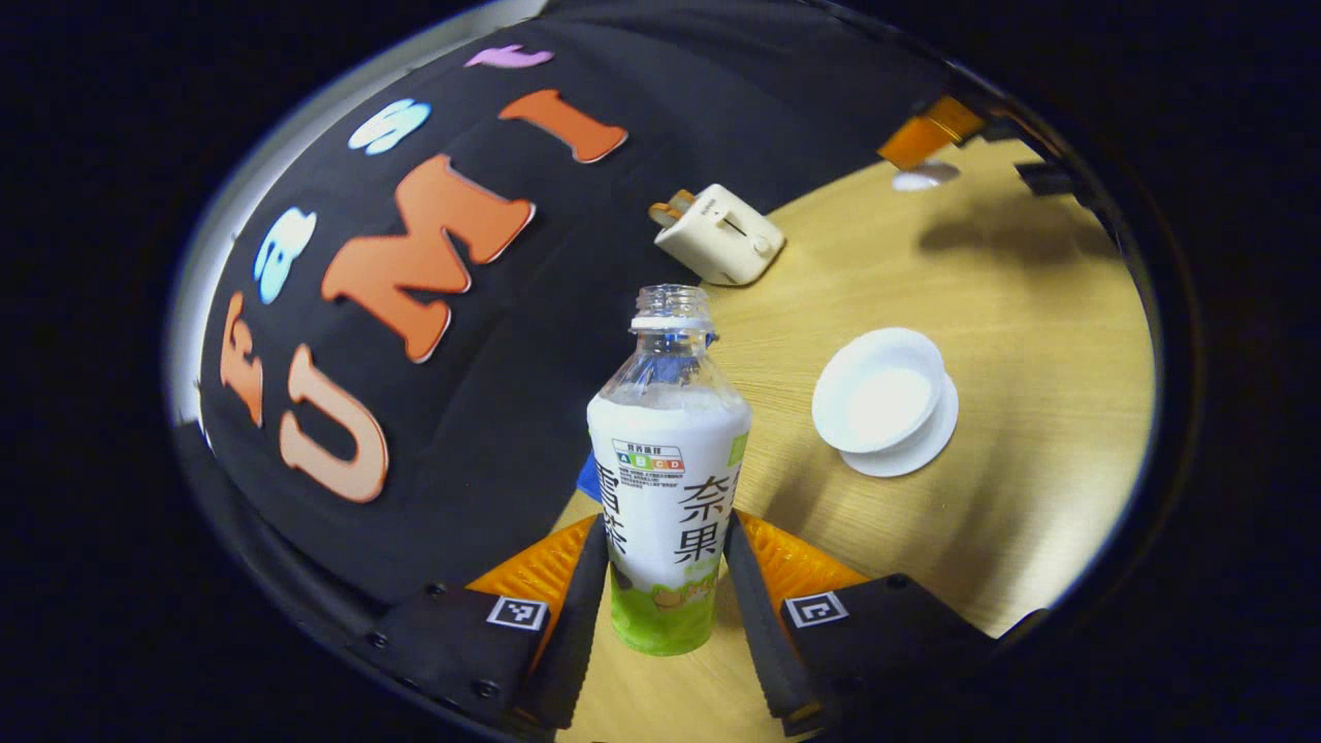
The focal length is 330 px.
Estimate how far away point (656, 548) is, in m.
0.105
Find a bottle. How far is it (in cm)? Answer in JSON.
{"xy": [667, 411], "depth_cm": 9.5}
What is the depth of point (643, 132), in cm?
57.7
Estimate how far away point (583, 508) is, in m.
0.575
